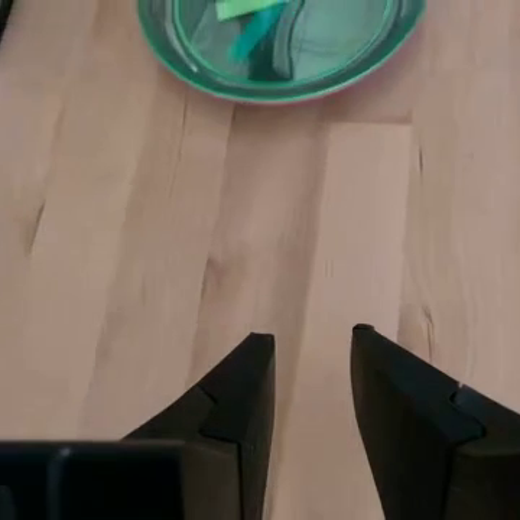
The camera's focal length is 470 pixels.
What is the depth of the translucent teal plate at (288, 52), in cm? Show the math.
Physical span ≈ 11.9 cm
Edges: (155, 52), (393, 52)
Span in the image = 393 - 155 = 238 px
Depth = focal length × physical span / span in the image = 470 × 11.9 / 238 = 23.5 cm
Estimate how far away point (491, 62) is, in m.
0.23
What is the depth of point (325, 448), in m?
0.20
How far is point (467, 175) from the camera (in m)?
0.22
